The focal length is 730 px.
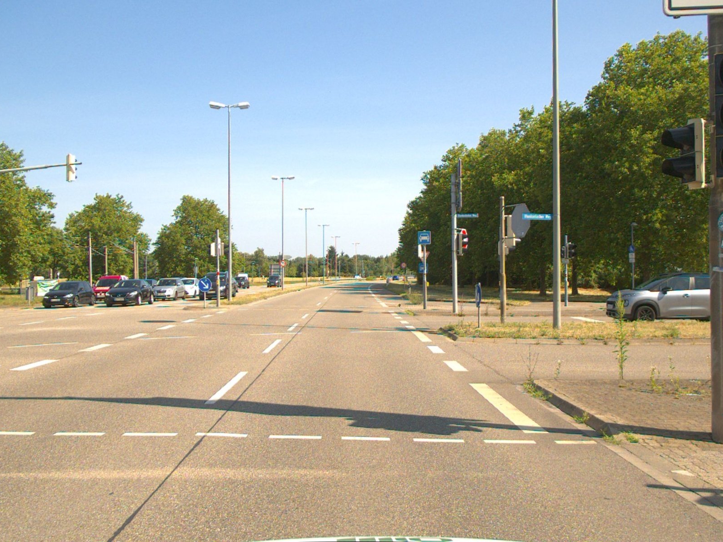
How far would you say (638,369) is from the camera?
1245 centimetres

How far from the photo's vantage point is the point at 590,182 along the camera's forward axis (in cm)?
4797

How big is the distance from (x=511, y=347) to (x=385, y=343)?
2.91m

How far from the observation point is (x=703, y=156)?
6.88 m

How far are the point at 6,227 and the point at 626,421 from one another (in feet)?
206

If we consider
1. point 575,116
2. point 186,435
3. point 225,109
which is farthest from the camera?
point 575,116

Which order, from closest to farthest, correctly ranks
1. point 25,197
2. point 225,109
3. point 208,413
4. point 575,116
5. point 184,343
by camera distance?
point 208,413 < point 184,343 < point 225,109 < point 575,116 < point 25,197

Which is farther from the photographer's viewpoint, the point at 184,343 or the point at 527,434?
the point at 184,343

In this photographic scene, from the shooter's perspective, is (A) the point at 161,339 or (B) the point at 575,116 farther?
(B) the point at 575,116

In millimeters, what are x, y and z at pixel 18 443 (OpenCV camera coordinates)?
(-3208, 1534, 6805)

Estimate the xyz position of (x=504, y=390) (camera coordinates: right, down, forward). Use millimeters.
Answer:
(1980, 1580, 10128)

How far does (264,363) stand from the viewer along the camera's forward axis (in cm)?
1300

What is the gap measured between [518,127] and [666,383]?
5561 centimetres

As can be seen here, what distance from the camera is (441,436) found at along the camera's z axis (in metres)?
7.22

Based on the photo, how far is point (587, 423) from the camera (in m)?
7.83

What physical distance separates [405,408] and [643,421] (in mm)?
2667

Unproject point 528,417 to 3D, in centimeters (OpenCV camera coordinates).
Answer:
(188, 157, 823)

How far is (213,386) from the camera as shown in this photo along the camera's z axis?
10212mm

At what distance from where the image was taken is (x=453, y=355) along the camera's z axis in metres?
14.7

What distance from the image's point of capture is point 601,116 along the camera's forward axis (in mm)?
43687

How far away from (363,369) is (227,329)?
9236 mm

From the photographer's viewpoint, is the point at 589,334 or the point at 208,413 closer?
the point at 208,413

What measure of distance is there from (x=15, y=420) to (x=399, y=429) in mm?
4116
